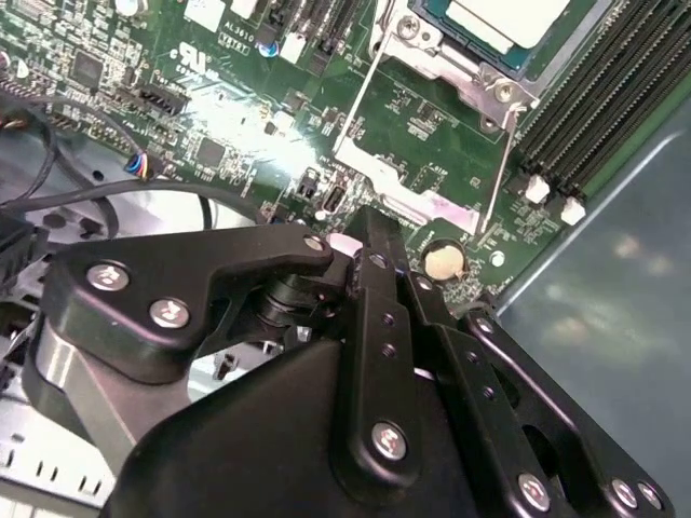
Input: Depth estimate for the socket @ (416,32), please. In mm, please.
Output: 161 mm
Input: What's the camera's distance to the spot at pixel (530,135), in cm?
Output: 18.3 cm
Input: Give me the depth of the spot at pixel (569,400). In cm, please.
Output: 10.2 cm
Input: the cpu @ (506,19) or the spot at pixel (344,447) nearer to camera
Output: the spot at pixel (344,447)
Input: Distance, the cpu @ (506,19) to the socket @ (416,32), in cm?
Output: 3.3 cm
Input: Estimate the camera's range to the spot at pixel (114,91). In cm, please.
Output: 18.2 cm
